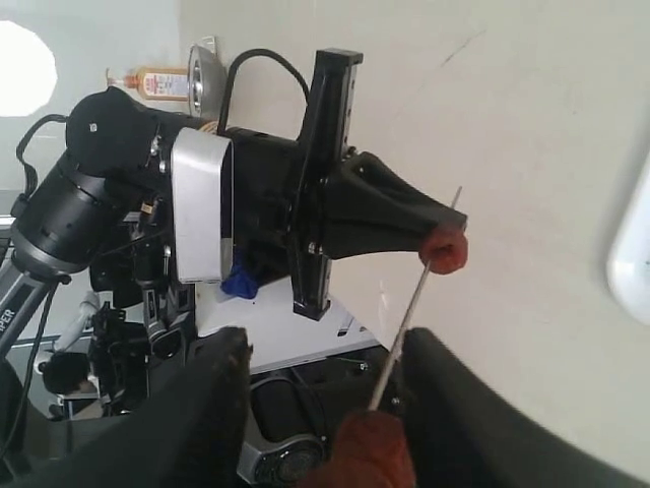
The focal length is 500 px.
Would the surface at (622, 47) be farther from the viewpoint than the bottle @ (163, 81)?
No.

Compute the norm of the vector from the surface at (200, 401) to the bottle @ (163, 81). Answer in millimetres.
1501 millimetres.

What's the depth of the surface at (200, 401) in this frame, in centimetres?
8.3 centimetres.

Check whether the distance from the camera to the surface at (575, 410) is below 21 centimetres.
No.

